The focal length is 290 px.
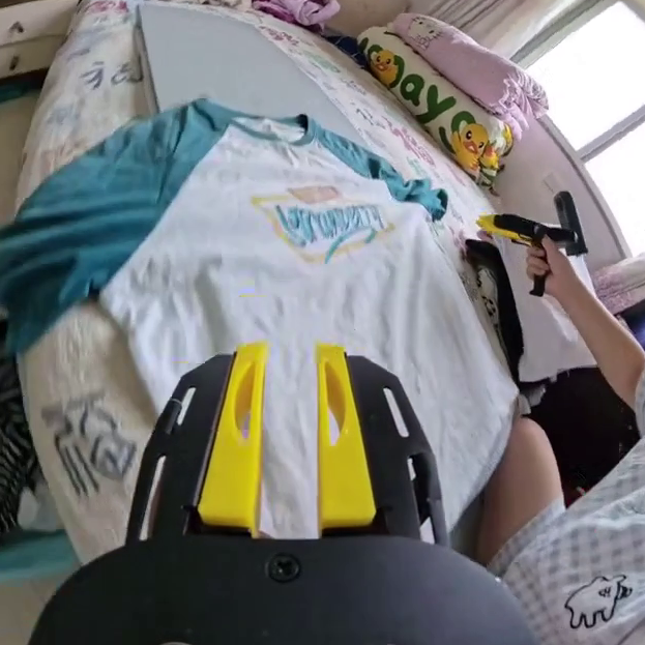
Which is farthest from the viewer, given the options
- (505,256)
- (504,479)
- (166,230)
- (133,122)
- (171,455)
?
(505,256)

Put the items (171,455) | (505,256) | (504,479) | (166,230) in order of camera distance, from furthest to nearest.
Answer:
(505,256) > (504,479) > (166,230) > (171,455)

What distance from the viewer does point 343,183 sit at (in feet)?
1.477

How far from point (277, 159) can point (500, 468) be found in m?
0.667

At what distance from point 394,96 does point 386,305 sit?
1415 mm

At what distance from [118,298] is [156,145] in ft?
0.709

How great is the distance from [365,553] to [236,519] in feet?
0.099

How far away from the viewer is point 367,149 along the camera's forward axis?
595 mm

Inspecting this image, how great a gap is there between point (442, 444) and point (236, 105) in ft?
1.986

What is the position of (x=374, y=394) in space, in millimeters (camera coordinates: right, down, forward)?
(18, 24, 94)

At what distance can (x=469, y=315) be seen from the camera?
53.1 centimetres

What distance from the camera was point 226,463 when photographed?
68 mm

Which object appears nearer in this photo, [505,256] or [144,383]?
[144,383]

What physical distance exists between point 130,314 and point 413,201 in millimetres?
569

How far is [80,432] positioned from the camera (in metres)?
0.156

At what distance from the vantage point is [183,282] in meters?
0.236

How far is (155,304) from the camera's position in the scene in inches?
8.60

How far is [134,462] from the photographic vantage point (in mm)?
167

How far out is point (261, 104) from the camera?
44.1 centimetres

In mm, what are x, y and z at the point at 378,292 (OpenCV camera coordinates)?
(73, -39, 378)

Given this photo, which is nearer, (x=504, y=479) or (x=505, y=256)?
(x=504, y=479)

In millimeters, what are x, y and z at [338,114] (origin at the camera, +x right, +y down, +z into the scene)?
(49, -504, 608)

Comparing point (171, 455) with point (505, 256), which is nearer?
point (171, 455)
